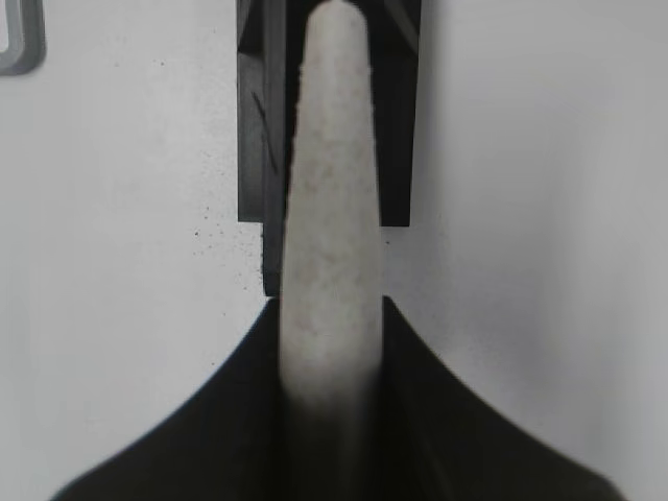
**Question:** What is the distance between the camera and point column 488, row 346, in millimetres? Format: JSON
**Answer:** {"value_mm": 247}

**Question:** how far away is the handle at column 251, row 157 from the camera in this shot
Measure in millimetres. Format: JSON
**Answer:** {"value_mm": 229}

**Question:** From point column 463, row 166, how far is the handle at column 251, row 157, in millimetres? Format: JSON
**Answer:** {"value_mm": 96}

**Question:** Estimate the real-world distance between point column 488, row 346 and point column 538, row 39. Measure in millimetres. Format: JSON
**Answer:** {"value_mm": 140}

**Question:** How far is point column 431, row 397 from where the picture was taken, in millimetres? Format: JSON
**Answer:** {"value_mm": 78}

